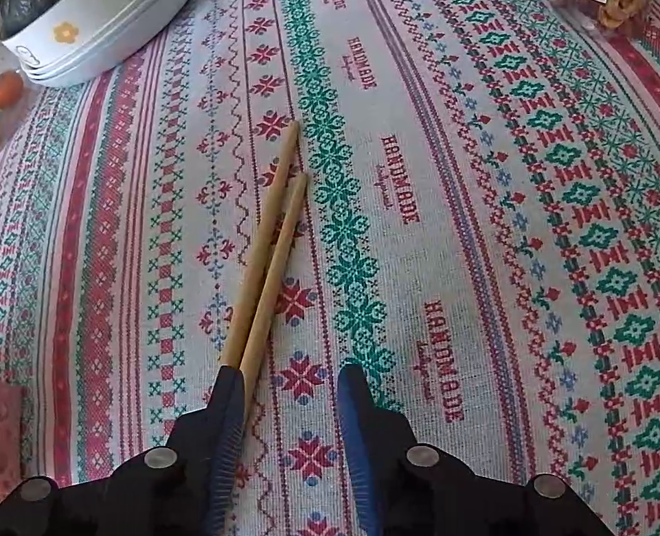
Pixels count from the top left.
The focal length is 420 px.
Please report the distance between the lens and the surface at x=553, y=339. Report lengths in inches. Reply in plain English.
Answer:
Judging by eye, the surface at x=553, y=339 is 4.8 in from the camera.
nearer the camera? the surface at x=568, y=19 or the surface at x=591, y=169
Reply in plain English.
Answer:
The nearer to the camera, of the surface at x=568, y=19 and the surface at x=591, y=169, is the surface at x=591, y=169.
Nearer to camera: the surface at x=308, y=504, or the surface at x=218, y=72? Reply in plain English.
Answer:
The surface at x=308, y=504 and the surface at x=218, y=72 differ in depth, and the closer of them is the surface at x=308, y=504.
